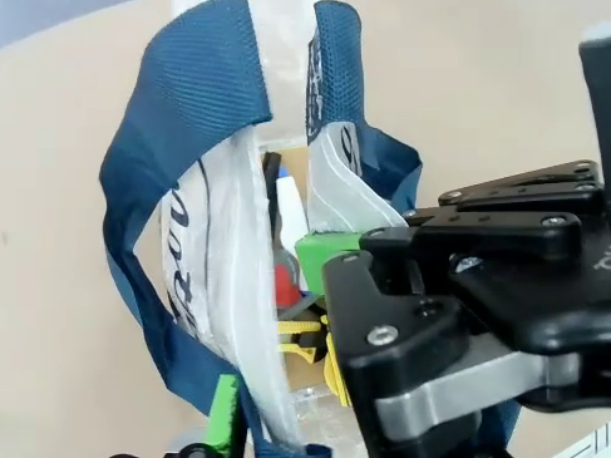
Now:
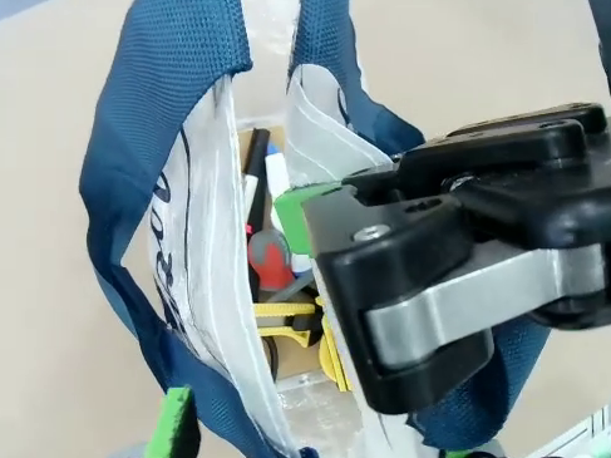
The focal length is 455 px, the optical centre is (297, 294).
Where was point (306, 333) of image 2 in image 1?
[312, 349]
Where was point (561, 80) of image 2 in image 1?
[570, 101]
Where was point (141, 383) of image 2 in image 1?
[152, 391]
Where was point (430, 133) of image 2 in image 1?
[438, 154]
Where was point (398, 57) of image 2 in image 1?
[408, 78]
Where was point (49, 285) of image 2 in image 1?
[66, 295]
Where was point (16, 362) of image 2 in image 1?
[33, 367]
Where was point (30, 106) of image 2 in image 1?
[49, 121]
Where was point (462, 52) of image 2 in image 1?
[471, 73]
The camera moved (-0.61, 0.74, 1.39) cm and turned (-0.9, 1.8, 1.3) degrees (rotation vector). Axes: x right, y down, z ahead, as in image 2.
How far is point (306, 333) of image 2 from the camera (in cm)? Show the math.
Match in image 1: (312, 349)
Lens distortion: small
Corrected for the turn = (312, 349) rotated by (0.9, -1.8, -1.3) degrees = (299, 342)
Shift in y = 342 − 333 = 9 px, too small to triangulate
Estimated depth ≈ 36.5 cm
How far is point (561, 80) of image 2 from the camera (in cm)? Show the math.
Match in image 1: (570, 101)
Lens distortion: too large to triangulate
Estimated depth ≈ 41.9 cm
